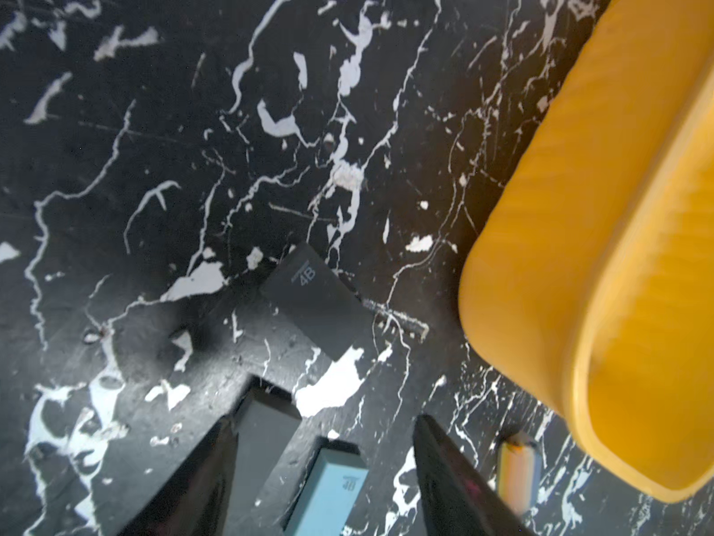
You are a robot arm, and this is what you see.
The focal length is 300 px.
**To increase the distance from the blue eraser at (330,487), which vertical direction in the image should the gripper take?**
up

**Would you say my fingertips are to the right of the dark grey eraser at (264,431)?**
yes

